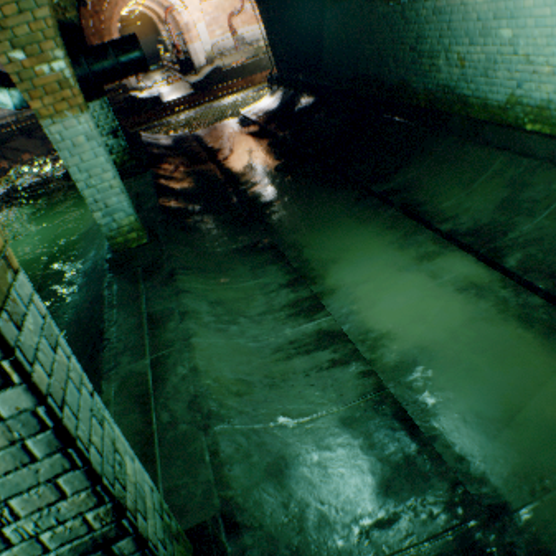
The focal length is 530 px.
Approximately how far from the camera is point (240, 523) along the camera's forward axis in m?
2.87

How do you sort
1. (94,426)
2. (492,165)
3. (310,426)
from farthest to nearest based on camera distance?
(492,165) > (310,426) > (94,426)

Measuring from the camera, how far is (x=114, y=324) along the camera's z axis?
551 centimetres

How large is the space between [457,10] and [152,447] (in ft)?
20.0

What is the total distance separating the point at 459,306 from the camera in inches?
186

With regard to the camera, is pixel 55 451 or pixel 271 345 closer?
pixel 55 451

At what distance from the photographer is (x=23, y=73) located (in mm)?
5649

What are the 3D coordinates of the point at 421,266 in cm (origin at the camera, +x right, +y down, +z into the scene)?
(155, -11, 554)

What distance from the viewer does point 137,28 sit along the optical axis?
180 ft

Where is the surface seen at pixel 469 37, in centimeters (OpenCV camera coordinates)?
(239, -296, 647)

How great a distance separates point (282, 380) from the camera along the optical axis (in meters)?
4.30

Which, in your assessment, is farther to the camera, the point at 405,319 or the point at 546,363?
the point at 405,319

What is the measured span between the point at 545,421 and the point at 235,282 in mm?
3698

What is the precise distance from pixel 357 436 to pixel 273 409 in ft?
2.25

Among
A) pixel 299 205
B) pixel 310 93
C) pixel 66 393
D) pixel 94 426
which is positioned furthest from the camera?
pixel 310 93

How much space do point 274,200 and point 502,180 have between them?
12.6 ft

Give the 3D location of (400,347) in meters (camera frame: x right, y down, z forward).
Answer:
(1.07, 0.61, 4.49)

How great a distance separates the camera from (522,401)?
11.6ft

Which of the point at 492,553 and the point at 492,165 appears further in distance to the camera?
the point at 492,165

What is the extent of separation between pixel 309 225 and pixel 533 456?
4829 mm

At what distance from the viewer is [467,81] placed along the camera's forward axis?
6.86 m

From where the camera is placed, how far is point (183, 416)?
151 inches

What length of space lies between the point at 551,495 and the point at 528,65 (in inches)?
184
